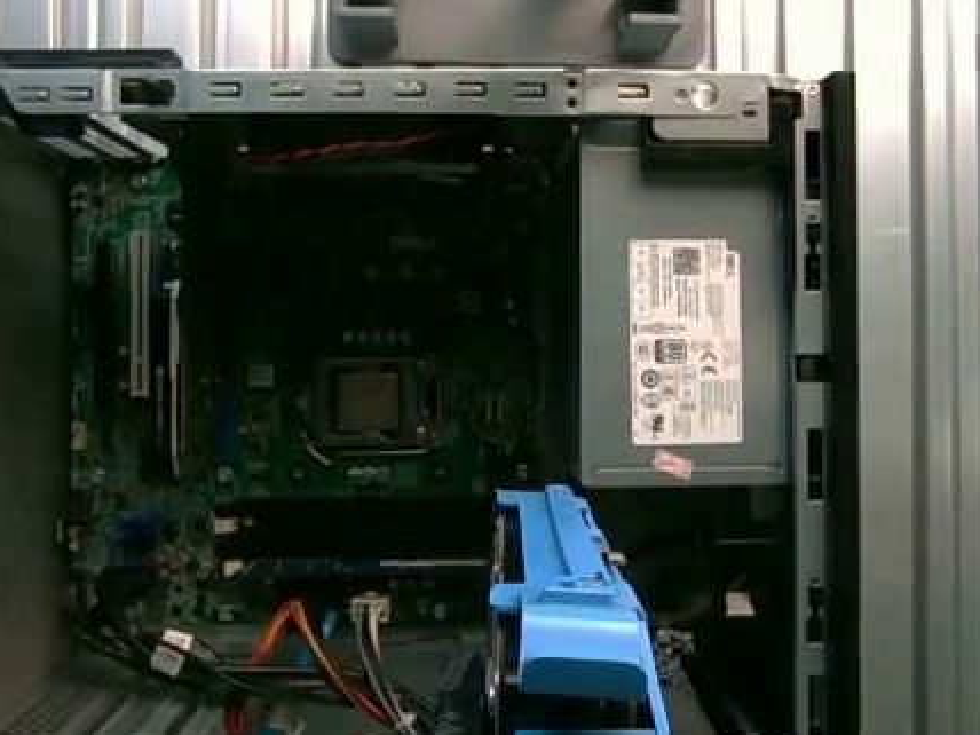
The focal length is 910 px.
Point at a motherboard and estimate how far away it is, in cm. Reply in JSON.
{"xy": [307, 340], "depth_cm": 47.7}
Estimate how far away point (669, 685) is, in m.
0.145
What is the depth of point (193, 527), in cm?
47.2
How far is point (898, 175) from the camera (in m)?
0.508
